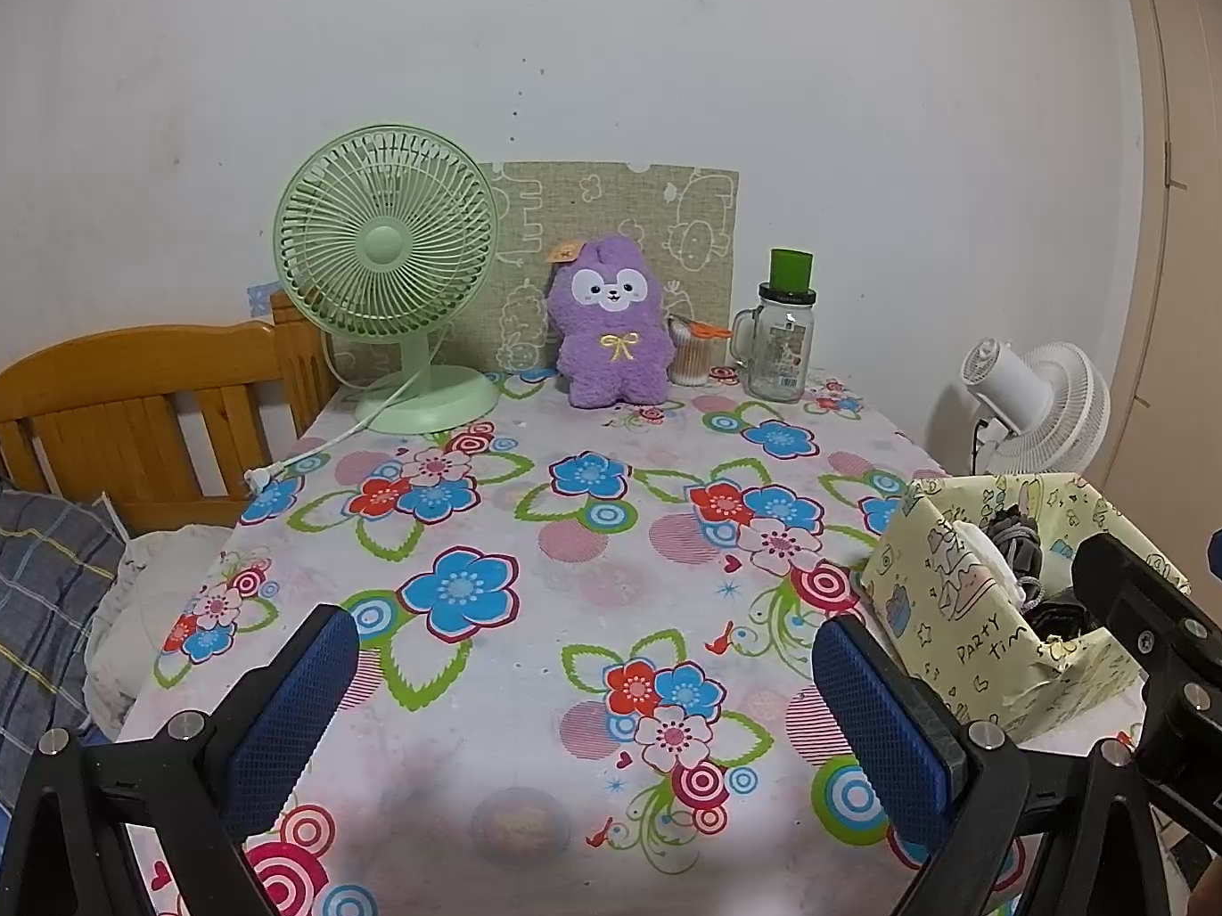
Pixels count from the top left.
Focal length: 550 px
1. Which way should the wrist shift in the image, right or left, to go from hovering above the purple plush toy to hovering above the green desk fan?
left
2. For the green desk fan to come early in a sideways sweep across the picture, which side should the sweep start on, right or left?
left
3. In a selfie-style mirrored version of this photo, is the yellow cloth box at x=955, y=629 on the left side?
yes
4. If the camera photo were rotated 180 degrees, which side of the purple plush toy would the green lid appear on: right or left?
left
